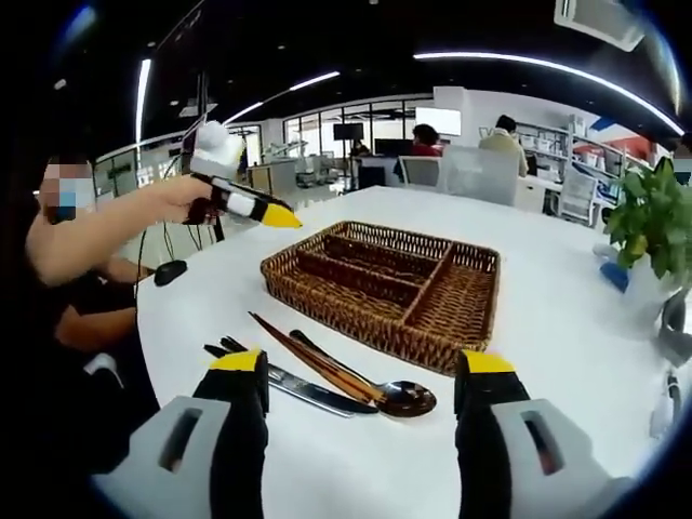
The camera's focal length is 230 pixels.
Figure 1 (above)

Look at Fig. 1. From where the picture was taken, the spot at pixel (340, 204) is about 871 millimeters away.
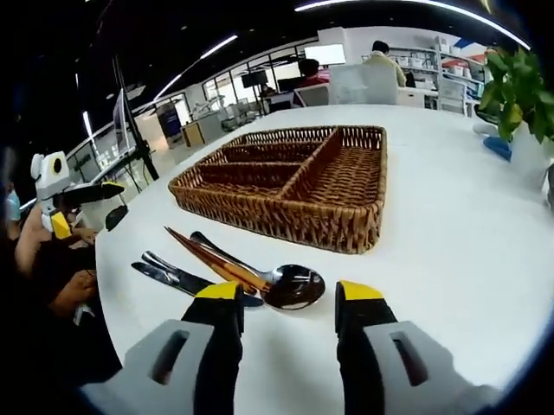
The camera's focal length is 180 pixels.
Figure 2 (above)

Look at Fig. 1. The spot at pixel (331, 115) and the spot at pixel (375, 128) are 1195 millimeters apart.
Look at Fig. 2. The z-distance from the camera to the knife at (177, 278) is 172 millimeters.
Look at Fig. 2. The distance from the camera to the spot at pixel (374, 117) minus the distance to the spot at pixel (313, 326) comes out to 456 millimeters.
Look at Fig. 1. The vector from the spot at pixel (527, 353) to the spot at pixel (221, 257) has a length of 652 millimeters.
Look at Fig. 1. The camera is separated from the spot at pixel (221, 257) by 506 millimeters.
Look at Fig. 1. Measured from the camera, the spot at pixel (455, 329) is 274 millimeters away.
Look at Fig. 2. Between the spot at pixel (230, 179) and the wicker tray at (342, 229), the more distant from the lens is the spot at pixel (230, 179).
